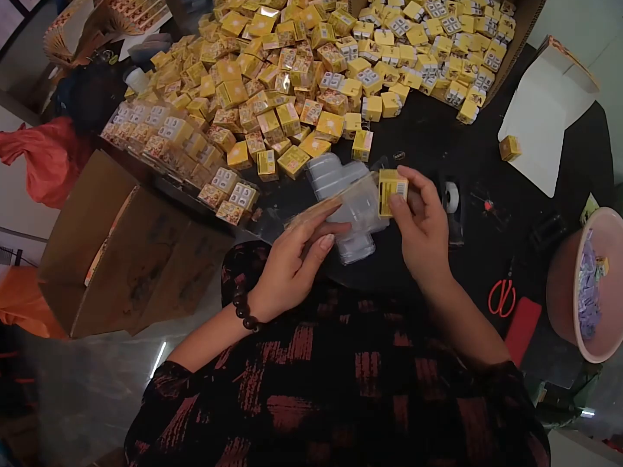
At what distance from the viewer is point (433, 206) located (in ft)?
0.945

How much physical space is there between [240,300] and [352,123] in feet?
1.281

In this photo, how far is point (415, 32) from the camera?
1.400 ft

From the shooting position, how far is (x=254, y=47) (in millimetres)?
442

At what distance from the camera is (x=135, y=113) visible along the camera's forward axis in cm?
39.1

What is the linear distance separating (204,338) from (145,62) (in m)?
0.914

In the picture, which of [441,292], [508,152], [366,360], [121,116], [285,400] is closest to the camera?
[285,400]

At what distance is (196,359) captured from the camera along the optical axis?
0.989ft

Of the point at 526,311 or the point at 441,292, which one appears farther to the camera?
the point at 526,311

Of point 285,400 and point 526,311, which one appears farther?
point 526,311

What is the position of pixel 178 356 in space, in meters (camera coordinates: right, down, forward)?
(-0.191, 0.177, 0.318)

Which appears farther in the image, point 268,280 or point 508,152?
point 508,152

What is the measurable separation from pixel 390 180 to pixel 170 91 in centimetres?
56.0

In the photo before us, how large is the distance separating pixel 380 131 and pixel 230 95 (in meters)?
0.322

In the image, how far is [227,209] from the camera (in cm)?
48.3

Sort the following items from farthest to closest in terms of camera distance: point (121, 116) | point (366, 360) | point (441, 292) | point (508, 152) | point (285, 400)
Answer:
1. point (508, 152)
2. point (121, 116)
3. point (441, 292)
4. point (366, 360)
5. point (285, 400)

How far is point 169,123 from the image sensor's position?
1.220 feet

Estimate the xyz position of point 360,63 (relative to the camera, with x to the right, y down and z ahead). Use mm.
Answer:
(101, -356, 469)

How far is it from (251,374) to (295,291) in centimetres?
10.5

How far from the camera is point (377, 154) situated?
530 millimetres

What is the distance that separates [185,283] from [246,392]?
0.767m

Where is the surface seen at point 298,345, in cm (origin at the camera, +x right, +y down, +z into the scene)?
(-1.5, 12.1, 27.1)

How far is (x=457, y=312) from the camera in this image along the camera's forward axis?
28.1 cm
